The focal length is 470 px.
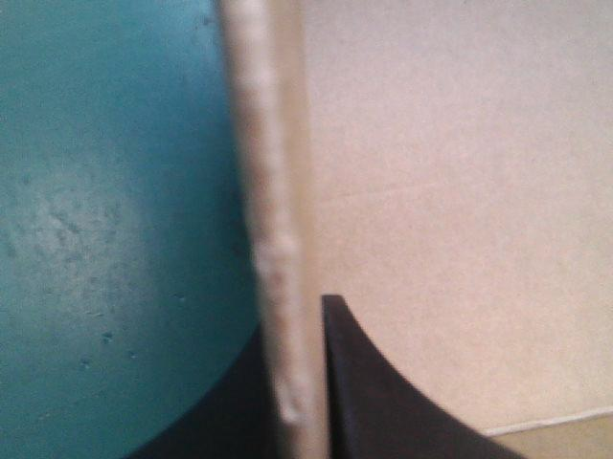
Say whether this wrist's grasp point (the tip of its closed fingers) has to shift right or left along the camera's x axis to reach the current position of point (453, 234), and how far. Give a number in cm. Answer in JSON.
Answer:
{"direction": "right", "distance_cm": 5.0}

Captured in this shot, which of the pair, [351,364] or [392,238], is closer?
[351,364]

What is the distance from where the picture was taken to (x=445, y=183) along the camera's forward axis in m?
0.157

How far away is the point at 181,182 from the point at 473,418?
0.444 ft

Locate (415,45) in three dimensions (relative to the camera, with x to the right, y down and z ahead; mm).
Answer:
(35, -50, 147)

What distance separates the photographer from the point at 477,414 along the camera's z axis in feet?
0.574

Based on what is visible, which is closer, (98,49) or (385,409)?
(385,409)

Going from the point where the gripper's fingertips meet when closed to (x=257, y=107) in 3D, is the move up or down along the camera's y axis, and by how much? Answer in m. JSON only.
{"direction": "up", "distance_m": 0.063}

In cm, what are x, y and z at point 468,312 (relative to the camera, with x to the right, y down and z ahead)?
(5.8, 3.7, 16.7)

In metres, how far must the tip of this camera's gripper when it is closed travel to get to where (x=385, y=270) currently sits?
0.051

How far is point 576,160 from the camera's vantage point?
0.521 ft

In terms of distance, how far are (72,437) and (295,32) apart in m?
0.166

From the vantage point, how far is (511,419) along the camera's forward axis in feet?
0.581

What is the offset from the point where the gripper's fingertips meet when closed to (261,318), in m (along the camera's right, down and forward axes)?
(-0.017, 0.009, 0.050)

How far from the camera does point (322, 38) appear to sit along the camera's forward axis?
144 mm

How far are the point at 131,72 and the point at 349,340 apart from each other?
0.111 meters

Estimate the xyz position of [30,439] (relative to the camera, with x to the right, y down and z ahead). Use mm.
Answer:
(-101, 87, 177)

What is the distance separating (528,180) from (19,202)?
0.169m

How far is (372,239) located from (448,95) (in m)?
0.053

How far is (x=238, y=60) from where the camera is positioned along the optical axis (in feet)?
0.484

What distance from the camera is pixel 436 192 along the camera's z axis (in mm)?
158

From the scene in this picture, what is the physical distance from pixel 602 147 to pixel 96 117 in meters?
0.166

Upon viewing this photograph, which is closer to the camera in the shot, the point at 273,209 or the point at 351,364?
the point at 351,364

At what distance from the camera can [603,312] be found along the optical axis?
17.3cm

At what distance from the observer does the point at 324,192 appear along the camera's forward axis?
0.508ft
